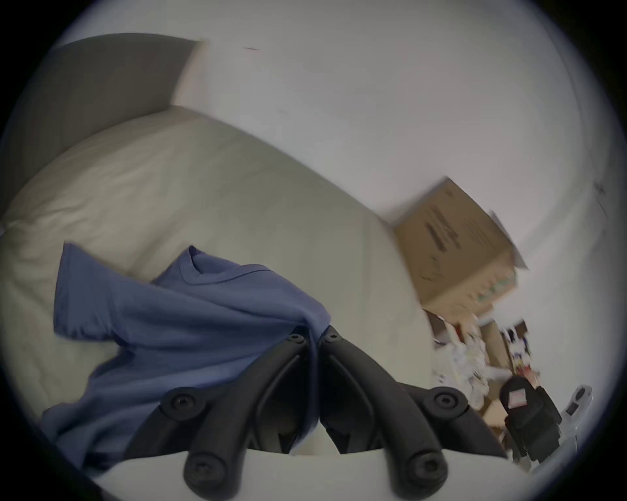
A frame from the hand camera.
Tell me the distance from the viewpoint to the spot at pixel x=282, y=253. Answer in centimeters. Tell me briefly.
Depth: 42.7 cm.
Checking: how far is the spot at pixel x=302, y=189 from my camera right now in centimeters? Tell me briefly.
That's 68.2 cm.
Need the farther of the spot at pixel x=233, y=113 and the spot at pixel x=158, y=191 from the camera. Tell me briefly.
Probably the spot at pixel x=233, y=113.
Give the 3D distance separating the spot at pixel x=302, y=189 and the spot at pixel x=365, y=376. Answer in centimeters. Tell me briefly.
68.6 cm or so.
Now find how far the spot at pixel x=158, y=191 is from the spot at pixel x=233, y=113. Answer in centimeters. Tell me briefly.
Approximately 65.4 cm.
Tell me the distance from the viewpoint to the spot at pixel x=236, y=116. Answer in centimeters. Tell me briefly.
69.4 cm from the camera.
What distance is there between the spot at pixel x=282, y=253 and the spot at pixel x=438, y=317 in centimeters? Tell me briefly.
88.6 cm or so.
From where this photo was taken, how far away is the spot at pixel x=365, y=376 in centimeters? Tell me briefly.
It's roughly 6.0 cm from the lens.
